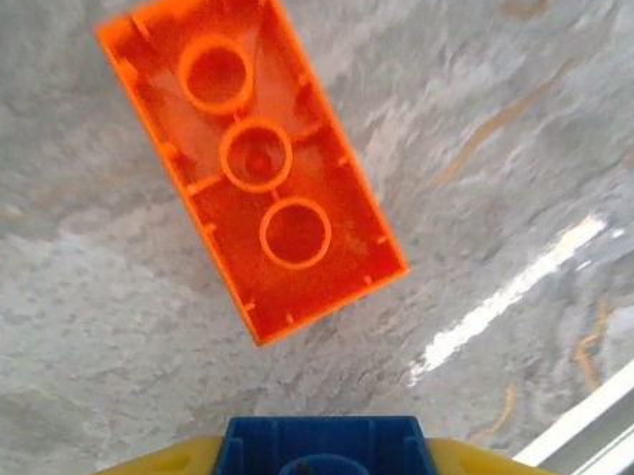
Prompt: Identify the one closer to the camera: pixel column 597, row 160 or the orange brick at column 250, row 145. Reply in plain English.
Response: It looks like the orange brick at column 250, row 145 is nearer.

Prompt: The counter at column 540, row 88 to the orange brick at column 250, row 145, how far? No need to be exact. Reply in plain English.
Response: Approximately 7 centimetres.

Prompt: What depth does the camera see pixel column 240, row 395 at? No need to be exact. Reply in plain English.
Response: Approximately 13 centimetres.

Prompt: From the camera, how far is the counter at column 540, row 88? No need to be exact. Reply in plain English.
Response: I'd say 13 centimetres.

Prompt: What's the range from the camera to pixel column 271, row 439? No need to be exact. Reply in plain English.
Response: It's about 9 centimetres away.

Prompt: Estimate the true distance between pixel column 271, row 439 and pixel column 517, row 111. No need to be exact. Reply in plain English.
Response: Looks like 9 centimetres.

Prompt: Can you tell me whether pixel column 248, row 314 or pixel column 515, row 154 is closer to the camera? Reply in plain English.
Response: Pixel column 248, row 314 sits closer.

Prompt: how far away is pixel column 517, row 111 from the camera in this shot
No need to be exact. Reply in plain English.
Response: 13 centimetres.

